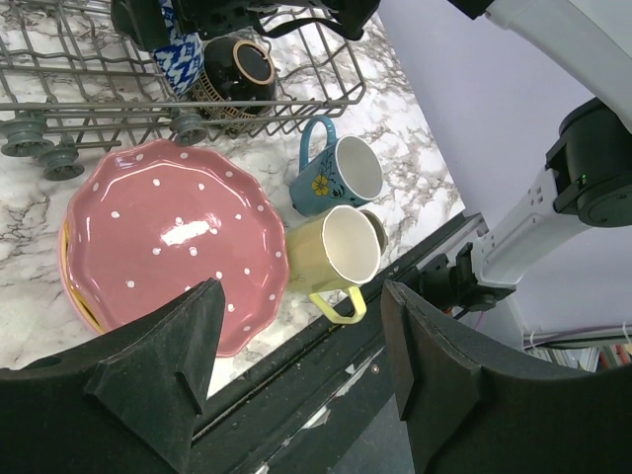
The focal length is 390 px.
The mug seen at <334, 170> doesn't move. Which way, right or left, does the pink dotted plate seen at <165, 217> need to travel in the image to reach it?

Right

Name the horizontal side of the blue patterned bowl seen at <181, 59>, as seen in the picture, where the gripper is.

Right

Is 11 cm of forward travel too little to carry the fingertips to the point where they line up with the mug? (Y/N)

Y

Assuming the blue patterned bowl seen at <181, 59> stays put, should the mug be carried down or up in the picture to reach it?

Up

Down or up in the picture: which way must the blue patterned bowl seen at <181, 59> go to end up at the pink dotted plate seen at <165, 217>?

Down

